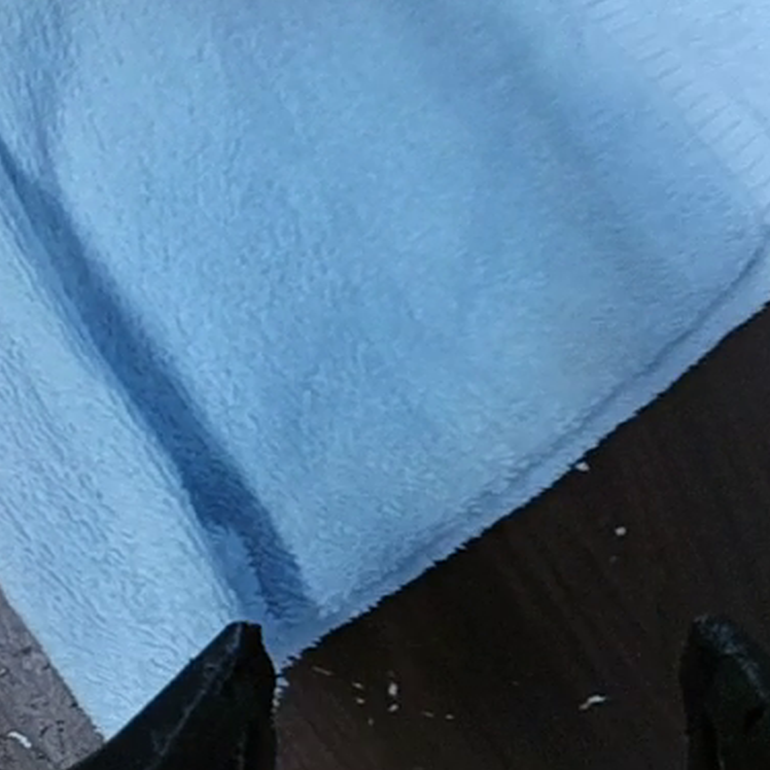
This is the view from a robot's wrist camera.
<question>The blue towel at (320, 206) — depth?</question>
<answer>About 15.8 cm</answer>
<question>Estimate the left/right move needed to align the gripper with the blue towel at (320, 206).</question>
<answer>Left by 3.6 cm</answer>
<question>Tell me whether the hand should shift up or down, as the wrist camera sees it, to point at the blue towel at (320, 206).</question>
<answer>Up</answer>
